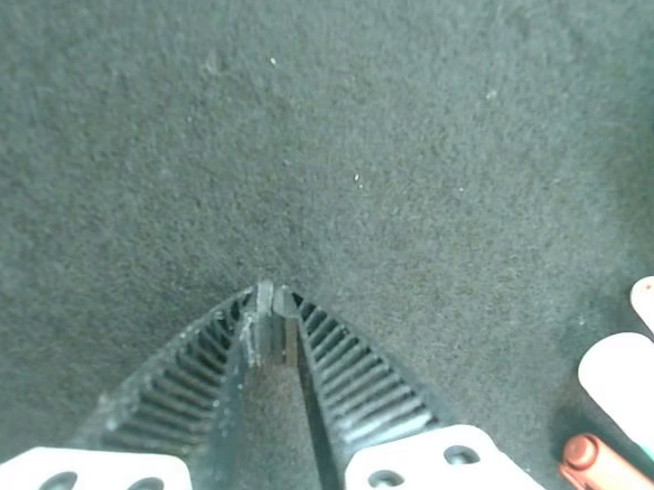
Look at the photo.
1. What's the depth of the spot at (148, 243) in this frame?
15.6 cm
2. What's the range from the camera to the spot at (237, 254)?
15.8 cm
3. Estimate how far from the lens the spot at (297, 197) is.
15.7 cm
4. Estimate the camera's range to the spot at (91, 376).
15.6 cm
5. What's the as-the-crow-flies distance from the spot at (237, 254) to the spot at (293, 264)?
1.8 cm
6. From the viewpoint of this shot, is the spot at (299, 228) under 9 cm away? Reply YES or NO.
NO
